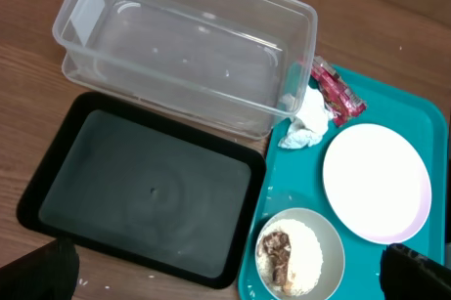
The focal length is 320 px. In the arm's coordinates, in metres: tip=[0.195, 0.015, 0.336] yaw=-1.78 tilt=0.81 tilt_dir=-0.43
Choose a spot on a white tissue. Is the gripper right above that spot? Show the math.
White tissue: pixel (309, 122)
Where the gripper would land: (169, 251)
Gap right in the picture ≈ 0.192 m
Gap up in the picture ≈ 0.186 m
Picture right, in the arm's axes = (cos(yaw), sin(yaw)) = (cos(-1.78), sin(-1.78)) = (-0.208, -0.978)
Picture up, in the arm's axes = (-sin(yaw), cos(yaw)) = (0.978, -0.208)
Move = gap right × picture right + gap up × picture up = 0.192 × (-0.208, -0.978) + 0.186 × (0.978, -0.208) = (0.142, -0.226) m
Goal = tip + move = (0.195, 0.015) + (0.142, -0.226) = (0.337, -0.211) m
Length of the move = √(0.142² + (-0.226)²) = 0.267 m
Lined up (within 0.02 m)? 0.267 ≥ 0.02, so no
